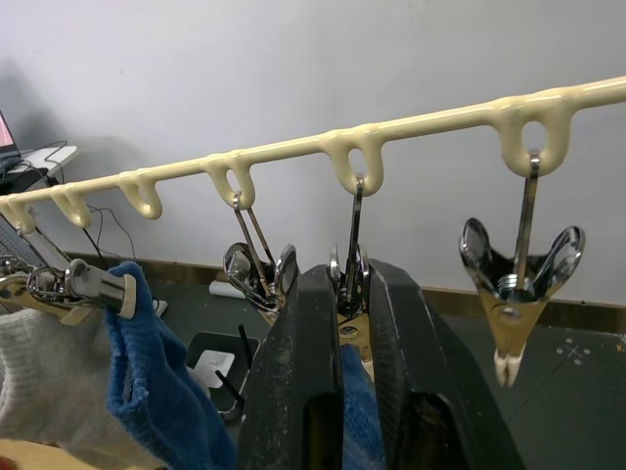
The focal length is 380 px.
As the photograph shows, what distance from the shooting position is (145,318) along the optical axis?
0.188 meters

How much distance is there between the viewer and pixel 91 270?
15.6 cm

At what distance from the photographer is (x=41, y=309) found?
0.184 meters

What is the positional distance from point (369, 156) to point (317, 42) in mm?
767

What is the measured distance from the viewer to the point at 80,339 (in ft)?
0.679

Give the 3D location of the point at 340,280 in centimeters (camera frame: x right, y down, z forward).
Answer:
(0.7, 1.3, 10.4)

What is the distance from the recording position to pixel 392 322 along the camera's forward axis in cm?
7.3

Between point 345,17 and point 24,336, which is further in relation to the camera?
point 345,17

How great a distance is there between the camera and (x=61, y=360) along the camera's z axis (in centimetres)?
20.0

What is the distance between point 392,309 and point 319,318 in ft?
0.049

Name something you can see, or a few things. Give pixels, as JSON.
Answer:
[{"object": "clip", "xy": [349, 258]}]

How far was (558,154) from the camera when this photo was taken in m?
0.103

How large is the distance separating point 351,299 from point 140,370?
12.9cm

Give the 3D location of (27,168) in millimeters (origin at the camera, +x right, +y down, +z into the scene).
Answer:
(-723, -159, 942)

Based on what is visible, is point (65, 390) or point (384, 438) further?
point (65, 390)

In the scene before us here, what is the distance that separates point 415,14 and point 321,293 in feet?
2.543

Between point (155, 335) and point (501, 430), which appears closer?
point (501, 430)

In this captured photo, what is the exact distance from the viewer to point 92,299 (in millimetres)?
158
